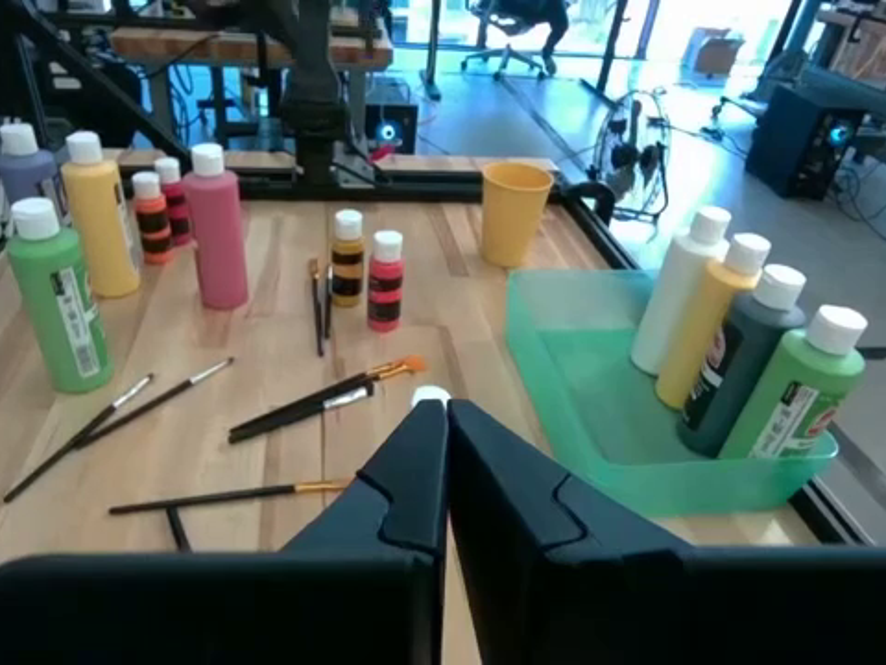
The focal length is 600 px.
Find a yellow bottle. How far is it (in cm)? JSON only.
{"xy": [728, 276], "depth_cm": 46.1}
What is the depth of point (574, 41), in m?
4.76
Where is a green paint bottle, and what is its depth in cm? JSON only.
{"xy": [47, 261], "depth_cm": 43.1}
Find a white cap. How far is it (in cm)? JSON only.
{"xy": [838, 324], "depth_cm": 36.9}
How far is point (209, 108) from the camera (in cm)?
302.0
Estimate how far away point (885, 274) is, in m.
2.53
